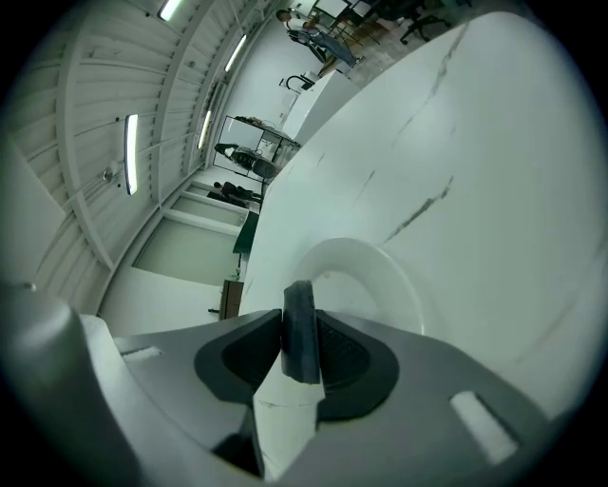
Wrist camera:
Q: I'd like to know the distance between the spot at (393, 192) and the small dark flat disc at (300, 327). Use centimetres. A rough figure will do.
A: 12 cm.
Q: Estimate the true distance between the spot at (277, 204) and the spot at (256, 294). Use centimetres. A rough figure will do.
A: 24 cm.
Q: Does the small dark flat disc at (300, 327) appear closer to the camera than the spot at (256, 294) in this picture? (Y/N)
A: Y.
